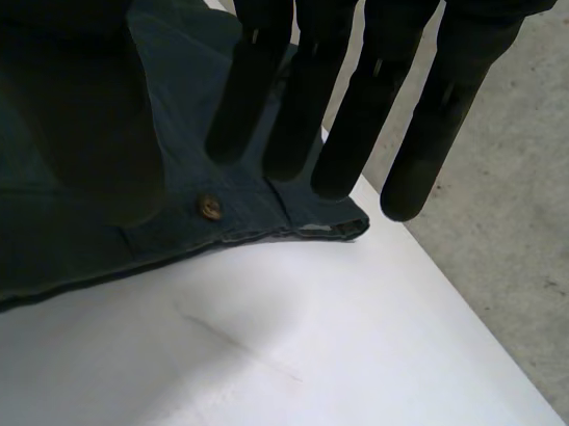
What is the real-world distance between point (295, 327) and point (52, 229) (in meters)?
0.154

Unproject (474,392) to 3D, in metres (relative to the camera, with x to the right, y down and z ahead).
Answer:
(0.188, 0.178, 0.406)

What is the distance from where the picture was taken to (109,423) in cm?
14.5

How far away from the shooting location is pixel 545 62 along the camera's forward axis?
22.51 inches

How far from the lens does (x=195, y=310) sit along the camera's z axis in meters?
0.212

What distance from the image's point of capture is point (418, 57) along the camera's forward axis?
0.643 m

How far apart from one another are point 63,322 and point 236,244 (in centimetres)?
13.4

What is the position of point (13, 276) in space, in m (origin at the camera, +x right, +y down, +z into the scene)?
(-0.107, 0.025, 0.155)

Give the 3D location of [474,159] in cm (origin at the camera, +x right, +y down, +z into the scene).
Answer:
(28.3, -8.0, 62.4)

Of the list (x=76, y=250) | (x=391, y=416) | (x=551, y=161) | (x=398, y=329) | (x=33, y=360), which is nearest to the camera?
(x=33, y=360)

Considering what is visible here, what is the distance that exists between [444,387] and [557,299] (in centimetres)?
34.2

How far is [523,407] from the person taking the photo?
1.624 ft

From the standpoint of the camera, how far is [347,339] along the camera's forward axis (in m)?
0.297

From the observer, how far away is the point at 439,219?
65.6cm

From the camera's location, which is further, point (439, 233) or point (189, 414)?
point (439, 233)

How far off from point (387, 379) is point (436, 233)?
406 mm

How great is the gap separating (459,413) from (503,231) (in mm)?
350

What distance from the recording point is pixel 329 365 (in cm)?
26.1

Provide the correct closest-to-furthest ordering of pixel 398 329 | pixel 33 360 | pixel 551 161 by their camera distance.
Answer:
pixel 33 360
pixel 398 329
pixel 551 161

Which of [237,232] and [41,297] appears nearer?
[41,297]

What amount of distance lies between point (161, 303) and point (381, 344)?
19.9cm

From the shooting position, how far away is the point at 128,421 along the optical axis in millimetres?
149

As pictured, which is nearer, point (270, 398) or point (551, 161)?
point (270, 398)
